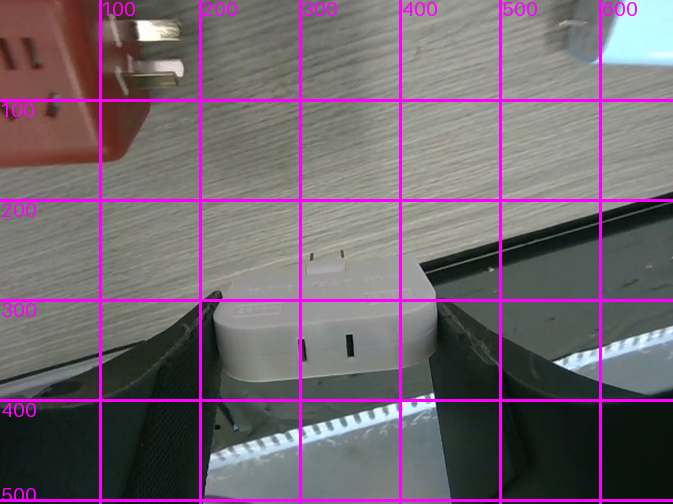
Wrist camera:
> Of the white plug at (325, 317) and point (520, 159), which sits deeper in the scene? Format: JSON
{"value": "point (520, 159)"}
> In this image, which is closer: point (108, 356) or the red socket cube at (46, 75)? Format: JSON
{"value": "red socket cube at (46, 75)"}
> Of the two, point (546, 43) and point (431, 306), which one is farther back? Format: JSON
{"value": "point (546, 43)"}
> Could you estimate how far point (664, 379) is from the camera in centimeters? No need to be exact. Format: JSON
{"value_cm": 38}
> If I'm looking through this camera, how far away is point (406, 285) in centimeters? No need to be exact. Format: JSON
{"value_cm": 13}
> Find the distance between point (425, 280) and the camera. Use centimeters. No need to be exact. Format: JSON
{"value_cm": 14}
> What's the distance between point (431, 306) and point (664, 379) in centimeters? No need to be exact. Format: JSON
{"value_cm": 38}
